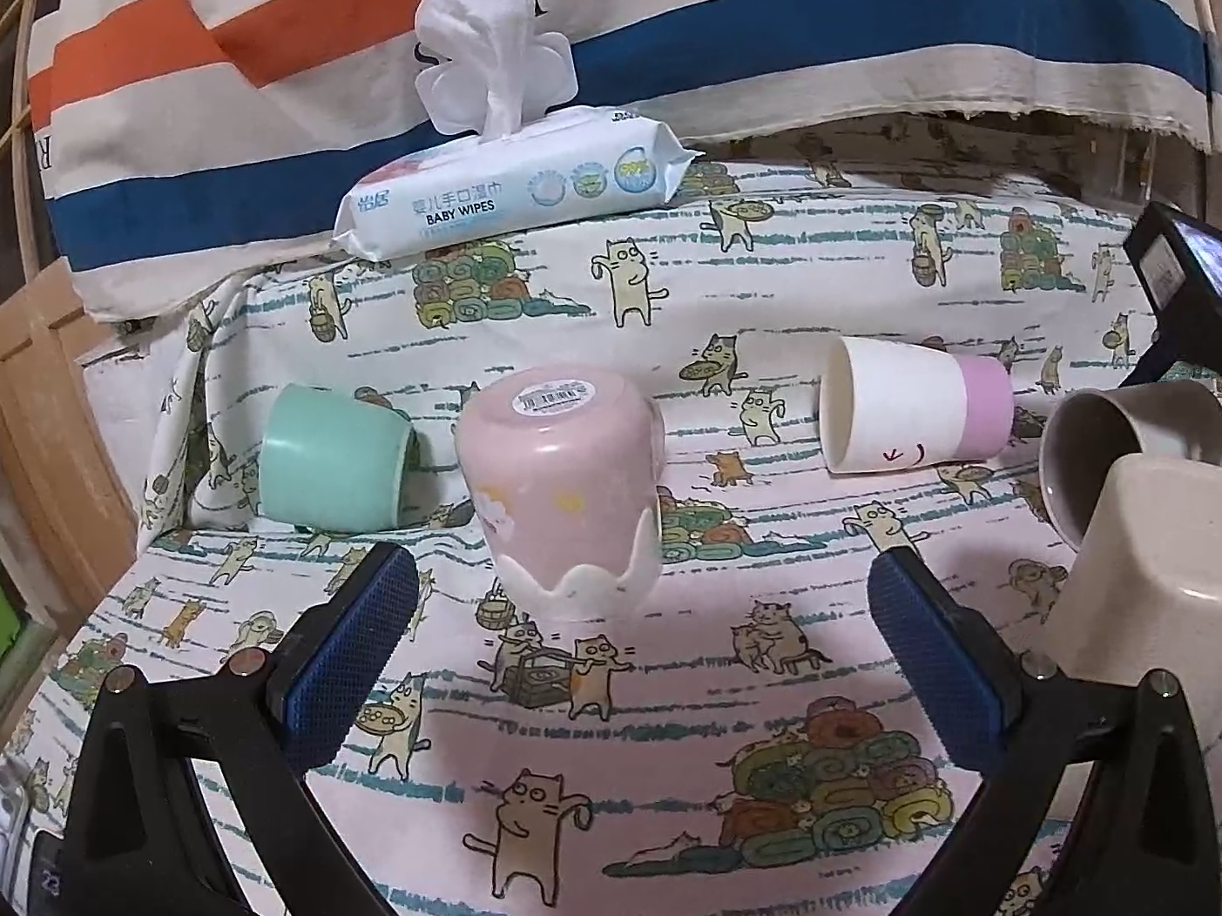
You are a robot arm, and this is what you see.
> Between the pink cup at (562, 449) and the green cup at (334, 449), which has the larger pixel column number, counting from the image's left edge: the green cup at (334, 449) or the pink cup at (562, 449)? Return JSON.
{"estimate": "the pink cup"}
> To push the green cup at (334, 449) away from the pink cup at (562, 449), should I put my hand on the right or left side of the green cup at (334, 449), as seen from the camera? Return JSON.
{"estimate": "right"}
